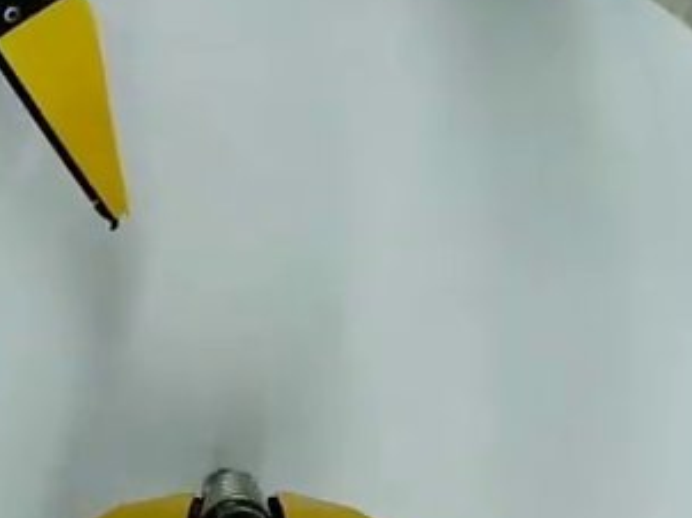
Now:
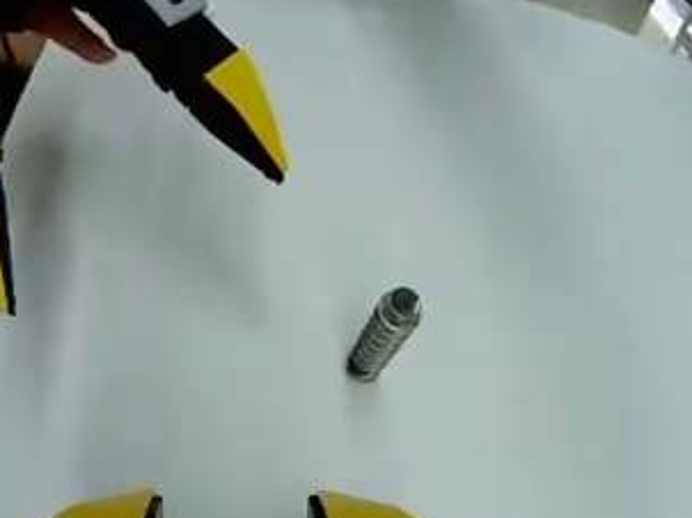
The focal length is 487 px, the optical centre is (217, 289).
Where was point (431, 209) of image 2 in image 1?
[417, 271]
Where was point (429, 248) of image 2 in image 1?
[388, 339]
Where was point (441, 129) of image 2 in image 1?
[475, 135]
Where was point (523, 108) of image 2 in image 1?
[599, 131]
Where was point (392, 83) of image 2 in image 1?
[426, 46]
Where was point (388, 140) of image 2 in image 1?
[389, 138]
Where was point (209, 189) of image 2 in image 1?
hidden
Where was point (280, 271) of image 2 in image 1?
[145, 334]
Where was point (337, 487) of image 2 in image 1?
out of view
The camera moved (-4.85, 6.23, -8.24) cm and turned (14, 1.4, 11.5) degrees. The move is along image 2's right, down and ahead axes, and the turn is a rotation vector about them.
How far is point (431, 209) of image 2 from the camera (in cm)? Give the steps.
In image 1: (417, 271)
Lens distortion: too large to triangulate
Estimated depth: about 24.2 cm
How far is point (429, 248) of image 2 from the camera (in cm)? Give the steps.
In image 1: (388, 339)
Lens distortion: too large to triangulate
Estimated depth: about 22.9 cm
